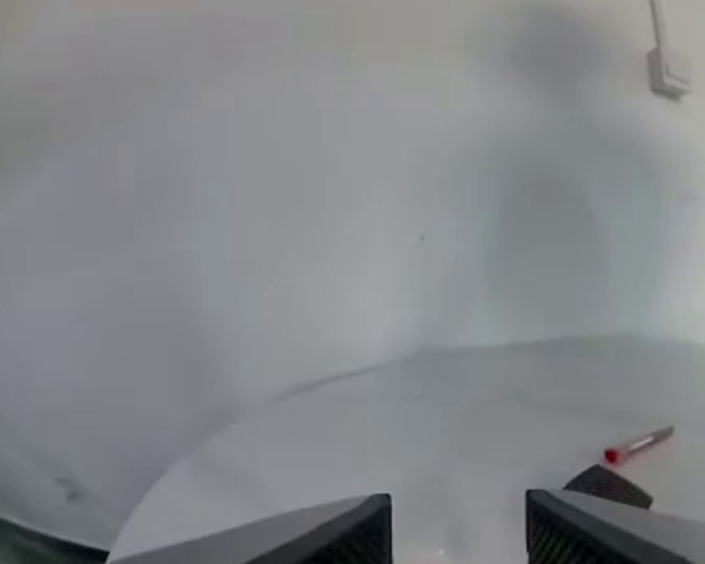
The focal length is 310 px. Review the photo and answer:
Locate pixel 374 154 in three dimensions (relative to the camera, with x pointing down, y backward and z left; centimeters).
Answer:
(-20.8, -51.6, -2.8)

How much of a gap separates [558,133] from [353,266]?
0.431 meters

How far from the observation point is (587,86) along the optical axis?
1.425 ft

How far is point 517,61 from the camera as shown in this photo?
0.453 m

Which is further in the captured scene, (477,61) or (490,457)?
(477,61)

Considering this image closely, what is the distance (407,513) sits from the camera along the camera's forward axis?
230mm

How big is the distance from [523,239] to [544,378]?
0.250 m

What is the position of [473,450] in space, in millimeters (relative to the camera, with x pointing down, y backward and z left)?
(184, -288, -123)

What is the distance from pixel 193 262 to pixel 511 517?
0.619 metres

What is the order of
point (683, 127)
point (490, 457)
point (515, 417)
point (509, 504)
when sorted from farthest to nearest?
1. point (683, 127)
2. point (515, 417)
3. point (490, 457)
4. point (509, 504)

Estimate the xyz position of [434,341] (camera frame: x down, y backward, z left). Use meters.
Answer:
(0.106, -0.550, -0.145)

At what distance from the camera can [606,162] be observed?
44.8 cm

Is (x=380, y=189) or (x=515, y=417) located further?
(x=380, y=189)

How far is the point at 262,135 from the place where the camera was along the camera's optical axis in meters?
0.537

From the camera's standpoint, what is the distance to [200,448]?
0.404 m

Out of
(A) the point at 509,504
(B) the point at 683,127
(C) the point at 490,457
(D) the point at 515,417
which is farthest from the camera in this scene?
(B) the point at 683,127

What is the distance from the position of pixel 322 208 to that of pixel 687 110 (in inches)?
30.31

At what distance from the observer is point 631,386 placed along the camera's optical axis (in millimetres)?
319

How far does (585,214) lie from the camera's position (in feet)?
1.544

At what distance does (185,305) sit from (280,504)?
0.440 meters

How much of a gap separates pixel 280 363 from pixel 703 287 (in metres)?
0.958

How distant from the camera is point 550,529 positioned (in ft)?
0.212

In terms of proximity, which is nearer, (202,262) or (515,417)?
(515,417)
